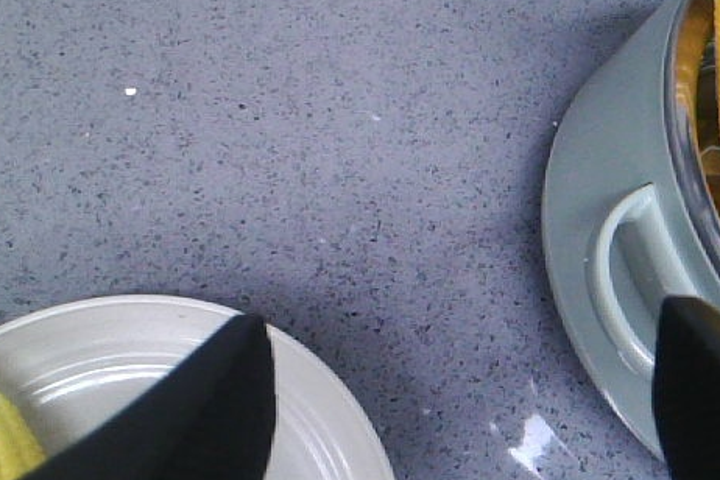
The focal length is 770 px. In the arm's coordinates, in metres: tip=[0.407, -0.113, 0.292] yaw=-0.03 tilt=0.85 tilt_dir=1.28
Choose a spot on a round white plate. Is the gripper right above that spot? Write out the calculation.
Round white plate: pixel (70, 362)
Spot straight below the gripper: (295, 452)
Offset right in the picture ≈ -0.084 m
Offset up in the picture ≈ 0.030 m
Picture right, in the arm's axes = (cos(yaw), sin(yaw)) = (cos(-0.03), sin(-0.03)) = (1.000, -0.030)
Picture up, in the arm's axes = (-sin(yaw), cos(yaw)) = (0.030, 1.000)
Move = offset right · picture right + offset up · picture up = -0.084 · (1.000, -0.030) + 0.030 · (0.030, 1.000) = (-0.083, 0.033) m
Goal = tip + move = (0.407, -0.113) + (-0.083, 0.033) = (0.324, -0.080) m
Length of the move = √((-0.083)² + 0.033²) = 0.089 m
Lined up (within 0.02 m)? 0.089 ≥ 0.02, so no
